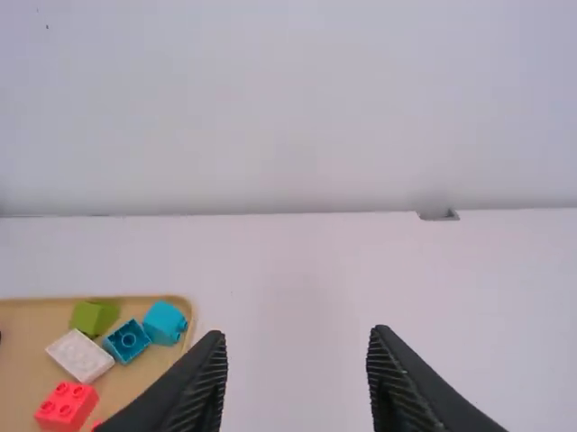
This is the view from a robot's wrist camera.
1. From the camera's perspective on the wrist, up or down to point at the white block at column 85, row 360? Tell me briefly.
It's down.
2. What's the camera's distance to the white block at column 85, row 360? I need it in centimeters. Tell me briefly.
33.5 centimetres, roughly.
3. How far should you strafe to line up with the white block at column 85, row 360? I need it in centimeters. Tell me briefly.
Roughly 20.3 centimetres left for the white block at column 85, row 360.
